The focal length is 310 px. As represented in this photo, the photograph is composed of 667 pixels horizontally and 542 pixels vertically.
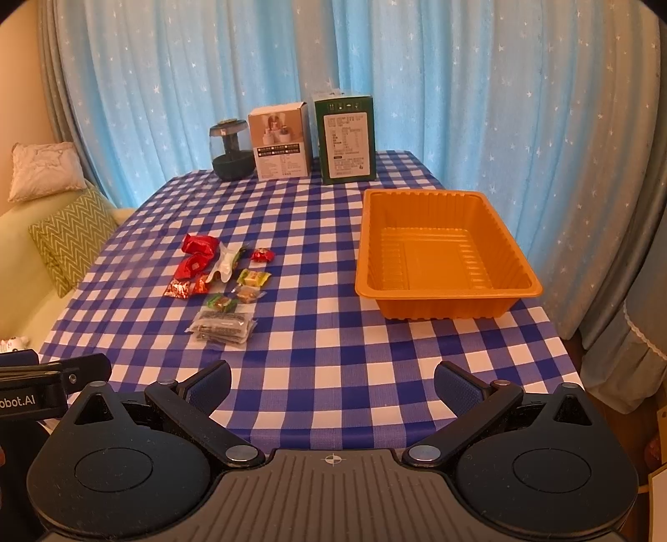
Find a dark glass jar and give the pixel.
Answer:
[231,150]

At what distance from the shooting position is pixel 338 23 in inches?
27.57

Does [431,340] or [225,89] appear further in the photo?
[225,89]

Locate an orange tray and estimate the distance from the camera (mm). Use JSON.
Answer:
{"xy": [442, 250], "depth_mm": 485}

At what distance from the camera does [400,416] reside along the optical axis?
28.0 cm

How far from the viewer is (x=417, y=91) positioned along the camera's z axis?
782mm

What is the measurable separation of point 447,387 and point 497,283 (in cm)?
34.1

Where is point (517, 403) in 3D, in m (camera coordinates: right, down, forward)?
(0.053, 0.032, 0.073)

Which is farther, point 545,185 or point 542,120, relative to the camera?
point 545,185

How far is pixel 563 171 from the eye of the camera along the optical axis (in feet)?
2.72

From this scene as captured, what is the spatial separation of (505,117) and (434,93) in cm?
24.0

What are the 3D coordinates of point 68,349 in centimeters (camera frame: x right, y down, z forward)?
(-43.5, 10.0, 37.2)

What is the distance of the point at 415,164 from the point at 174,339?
0.73 metres

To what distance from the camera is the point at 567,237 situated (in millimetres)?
997

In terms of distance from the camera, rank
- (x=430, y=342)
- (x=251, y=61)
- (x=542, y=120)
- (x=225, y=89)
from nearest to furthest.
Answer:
1. (x=430, y=342)
2. (x=542, y=120)
3. (x=251, y=61)
4. (x=225, y=89)

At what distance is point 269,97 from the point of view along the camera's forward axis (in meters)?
0.93

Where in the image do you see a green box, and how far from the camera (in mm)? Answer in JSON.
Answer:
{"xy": [347, 140], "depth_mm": 647}

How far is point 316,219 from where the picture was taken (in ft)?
1.93

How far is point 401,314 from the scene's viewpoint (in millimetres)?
369

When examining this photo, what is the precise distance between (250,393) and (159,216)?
58.7 cm

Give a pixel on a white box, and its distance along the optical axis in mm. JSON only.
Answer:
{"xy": [280, 142], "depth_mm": 719}

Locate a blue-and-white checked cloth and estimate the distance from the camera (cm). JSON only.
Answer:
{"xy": [334, 334], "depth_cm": 37.4}
